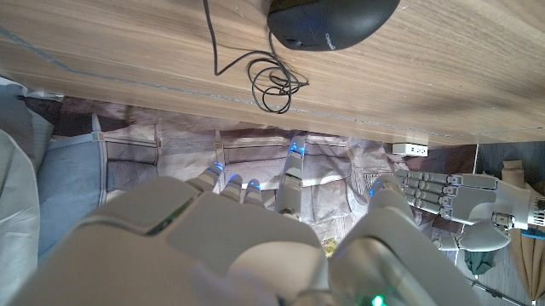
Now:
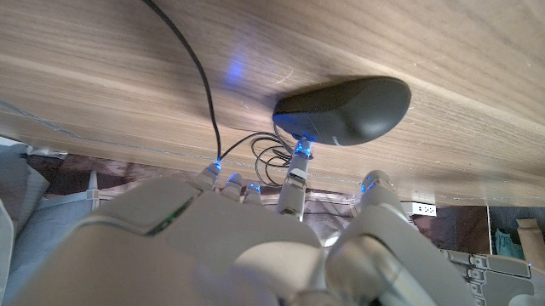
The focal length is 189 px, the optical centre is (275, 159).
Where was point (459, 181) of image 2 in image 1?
[450, 111]
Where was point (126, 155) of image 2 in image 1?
[123, 96]
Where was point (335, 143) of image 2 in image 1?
[329, 44]
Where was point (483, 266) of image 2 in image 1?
[457, 183]
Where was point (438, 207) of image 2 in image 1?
[430, 148]
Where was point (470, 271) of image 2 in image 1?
[445, 188]
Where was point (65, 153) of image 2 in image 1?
[61, 95]
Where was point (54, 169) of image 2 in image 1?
[54, 112]
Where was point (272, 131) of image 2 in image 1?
[268, 48]
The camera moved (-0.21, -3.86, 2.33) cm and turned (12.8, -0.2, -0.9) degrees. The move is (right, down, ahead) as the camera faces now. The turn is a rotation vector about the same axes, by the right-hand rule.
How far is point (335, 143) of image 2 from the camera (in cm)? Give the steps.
Match in image 1: (329, 44)
Lens distortion: small, but non-square pixels can throw off triangulation
Depth by eye ≈ 15.2 cm
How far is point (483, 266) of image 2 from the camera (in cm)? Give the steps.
Match in image 1: (457, 183)
Lens distortion: small, but non-square pixels can throw off triangulation
Depth by eye ≈ 32.2 cm
